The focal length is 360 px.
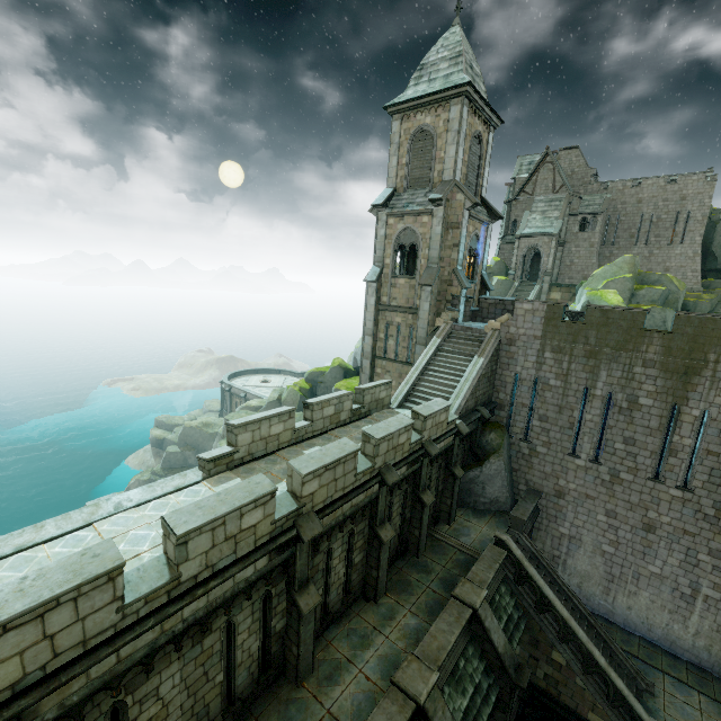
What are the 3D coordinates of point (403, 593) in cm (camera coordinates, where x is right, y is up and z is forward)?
(154, -824, 1277)

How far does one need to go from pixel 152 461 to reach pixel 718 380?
5657 cm

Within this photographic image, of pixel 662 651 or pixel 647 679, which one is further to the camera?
pixel 662 651

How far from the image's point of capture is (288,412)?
41.5 feet

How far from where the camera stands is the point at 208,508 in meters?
7.09

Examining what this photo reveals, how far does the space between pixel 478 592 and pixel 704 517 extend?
10883 mm

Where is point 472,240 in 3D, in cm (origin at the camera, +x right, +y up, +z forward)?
(721, 772, 2320)

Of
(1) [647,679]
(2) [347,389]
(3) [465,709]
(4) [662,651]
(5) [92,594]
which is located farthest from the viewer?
(2) [347,389]

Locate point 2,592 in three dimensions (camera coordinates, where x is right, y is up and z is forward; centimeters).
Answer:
(-492, -319, 496)

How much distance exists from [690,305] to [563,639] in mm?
36714

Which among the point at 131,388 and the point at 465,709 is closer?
the point at 465,709

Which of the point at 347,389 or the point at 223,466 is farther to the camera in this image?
the point at 347,389

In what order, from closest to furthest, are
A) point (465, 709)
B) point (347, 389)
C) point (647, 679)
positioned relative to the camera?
point (465, 709) < point (647, 679) < point (347, 389)

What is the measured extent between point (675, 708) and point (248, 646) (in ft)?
54.2

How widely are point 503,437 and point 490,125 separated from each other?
1998cm

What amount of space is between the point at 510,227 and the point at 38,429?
84.3 meters

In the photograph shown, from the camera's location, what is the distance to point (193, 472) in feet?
35.1

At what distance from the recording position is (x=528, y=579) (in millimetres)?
13844

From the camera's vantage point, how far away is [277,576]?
29.5ft

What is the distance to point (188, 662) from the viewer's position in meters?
7.38

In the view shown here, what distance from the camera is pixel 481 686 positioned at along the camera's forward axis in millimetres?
11008

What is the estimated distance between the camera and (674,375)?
596 inches

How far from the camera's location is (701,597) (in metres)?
15.1
